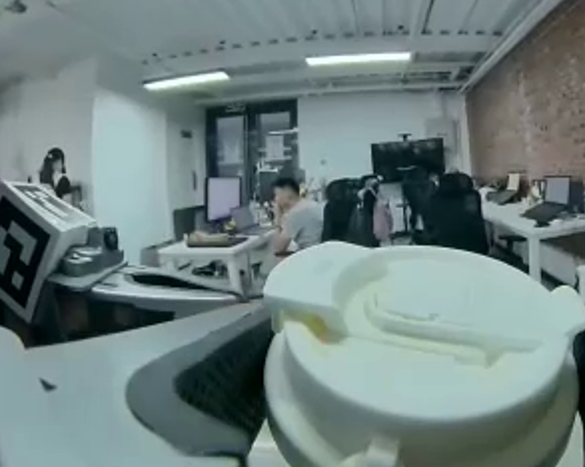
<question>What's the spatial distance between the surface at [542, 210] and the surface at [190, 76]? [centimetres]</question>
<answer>402</answer>
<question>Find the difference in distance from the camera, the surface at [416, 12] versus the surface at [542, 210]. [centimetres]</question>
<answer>74</answer>
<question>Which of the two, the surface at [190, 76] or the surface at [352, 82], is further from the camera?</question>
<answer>surface at [352, 82]</answer>
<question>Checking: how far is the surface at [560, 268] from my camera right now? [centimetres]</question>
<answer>198</answer>
